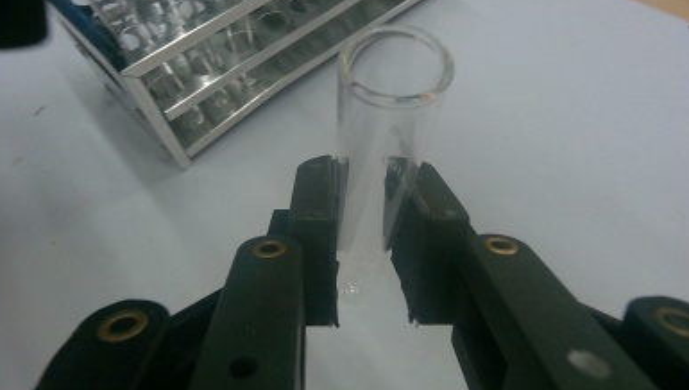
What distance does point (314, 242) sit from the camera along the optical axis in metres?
0.08

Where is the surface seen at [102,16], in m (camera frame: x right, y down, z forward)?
(-0.109, -0.080, 0.171)

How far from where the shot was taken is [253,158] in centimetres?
22.2

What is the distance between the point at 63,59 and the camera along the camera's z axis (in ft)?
0.89

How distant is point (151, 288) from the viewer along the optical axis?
0.18m

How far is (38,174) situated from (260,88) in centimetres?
13.8

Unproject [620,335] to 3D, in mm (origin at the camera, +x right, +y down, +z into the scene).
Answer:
(44, 22, 63)

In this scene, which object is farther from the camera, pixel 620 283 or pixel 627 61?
pixel 627 61

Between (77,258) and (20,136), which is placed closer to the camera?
(77,258)

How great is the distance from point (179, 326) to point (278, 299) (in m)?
0.02

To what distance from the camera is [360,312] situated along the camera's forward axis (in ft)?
0.58

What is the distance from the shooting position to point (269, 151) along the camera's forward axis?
0.22m

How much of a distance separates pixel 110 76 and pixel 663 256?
28.5 centimetres

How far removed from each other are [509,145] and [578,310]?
17.7 cm

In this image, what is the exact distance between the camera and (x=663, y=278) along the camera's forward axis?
17.9cm

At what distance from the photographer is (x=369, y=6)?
257mm

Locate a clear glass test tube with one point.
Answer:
[392, 131]

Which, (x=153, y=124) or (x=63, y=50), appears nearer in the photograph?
(x=153, y=124)

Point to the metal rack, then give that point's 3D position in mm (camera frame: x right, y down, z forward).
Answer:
(224, 40), at (-63, -81, 200)
